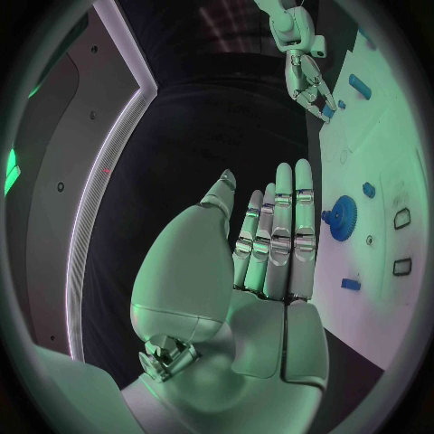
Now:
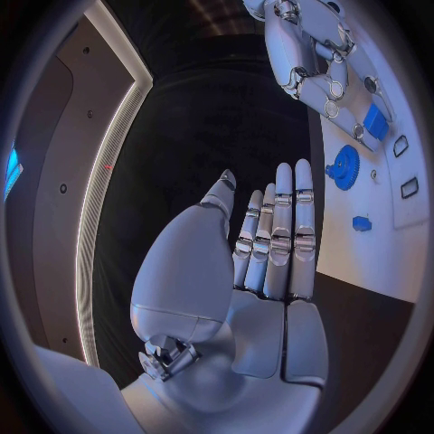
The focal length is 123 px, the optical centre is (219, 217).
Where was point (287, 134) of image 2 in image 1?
[286, 157]
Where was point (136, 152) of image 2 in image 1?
[135, 160]
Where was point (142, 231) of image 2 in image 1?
[136, 242]
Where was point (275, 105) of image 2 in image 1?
[276, 126]
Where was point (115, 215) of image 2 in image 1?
[110, 221]
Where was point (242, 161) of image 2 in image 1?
[240, 182]
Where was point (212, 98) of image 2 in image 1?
[214, 114]
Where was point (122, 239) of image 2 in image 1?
[116, 246]
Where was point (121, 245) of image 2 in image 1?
[115, 252]
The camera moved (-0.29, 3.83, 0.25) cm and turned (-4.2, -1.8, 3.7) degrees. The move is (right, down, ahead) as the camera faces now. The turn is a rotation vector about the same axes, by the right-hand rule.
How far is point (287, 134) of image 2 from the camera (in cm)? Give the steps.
In image 1: (286, 157)
Lens distortion: too large to triangulate
Depth by eye ≈ 62.7 cm
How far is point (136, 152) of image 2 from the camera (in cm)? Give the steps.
In image 1: (135, 160)
Lens distortion: too large to triangulate
Depth by eye ≈ 89.9 cm
